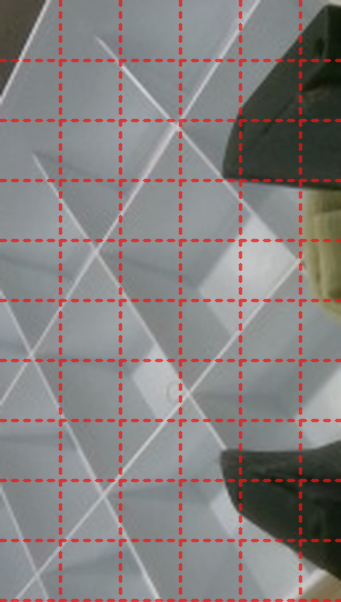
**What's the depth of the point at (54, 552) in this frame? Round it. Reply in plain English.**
Roughly 0.25 metres.

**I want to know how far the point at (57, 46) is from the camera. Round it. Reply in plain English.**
It's 0.27 metres away.

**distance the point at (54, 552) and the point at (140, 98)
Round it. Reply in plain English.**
Roughly 0.21 metres in a straight line.

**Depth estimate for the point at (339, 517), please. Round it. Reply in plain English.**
0.07 metres or so.

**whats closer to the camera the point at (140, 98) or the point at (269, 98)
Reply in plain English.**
The point at (269, 98) sits closer.

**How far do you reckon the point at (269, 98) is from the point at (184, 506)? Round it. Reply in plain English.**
0.20 metres or so.

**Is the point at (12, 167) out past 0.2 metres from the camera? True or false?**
True.

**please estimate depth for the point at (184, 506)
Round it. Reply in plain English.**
Roughly 0.25 metres from the viewpoint.

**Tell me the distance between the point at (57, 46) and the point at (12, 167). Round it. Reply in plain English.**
It's about 0.06 metres.

